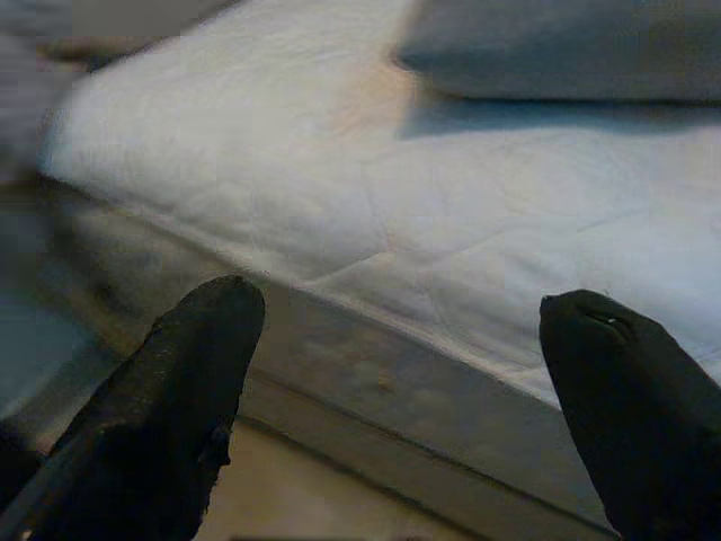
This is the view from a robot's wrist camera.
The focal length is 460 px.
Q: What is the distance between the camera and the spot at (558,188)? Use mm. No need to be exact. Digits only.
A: 353
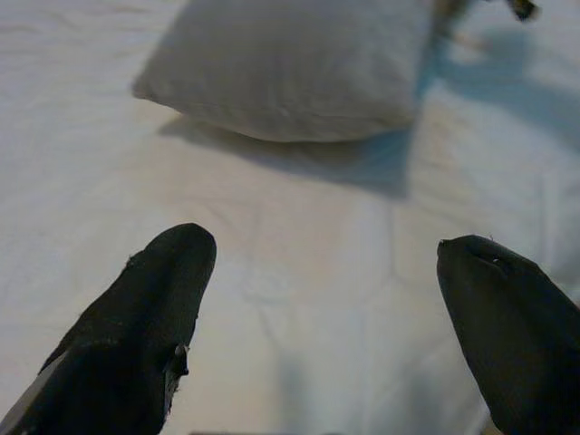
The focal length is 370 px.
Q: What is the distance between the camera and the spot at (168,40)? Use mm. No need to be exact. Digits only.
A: 309
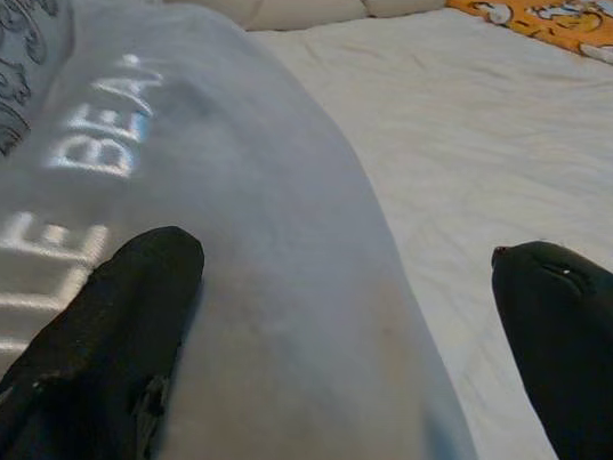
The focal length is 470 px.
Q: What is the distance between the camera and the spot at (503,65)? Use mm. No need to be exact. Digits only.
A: 805
